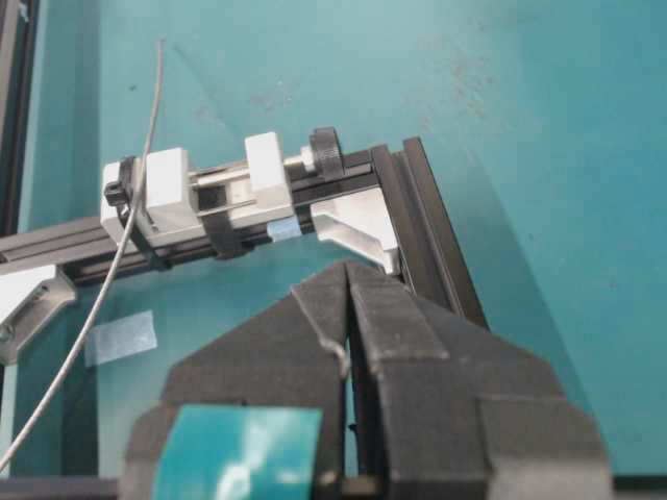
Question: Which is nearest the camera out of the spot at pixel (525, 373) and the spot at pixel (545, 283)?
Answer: spot at pixel (525, 373)

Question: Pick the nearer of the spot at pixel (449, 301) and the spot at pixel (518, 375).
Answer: spot at pixel (518, 375)

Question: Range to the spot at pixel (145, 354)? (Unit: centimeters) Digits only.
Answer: 26.9

